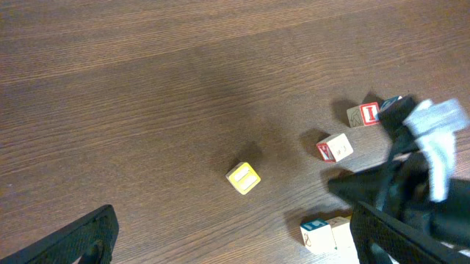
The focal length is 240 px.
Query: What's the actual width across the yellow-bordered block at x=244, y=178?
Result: The width across the yellow-bordered block at x=244, y=178 works out to 3.1 centimeters.
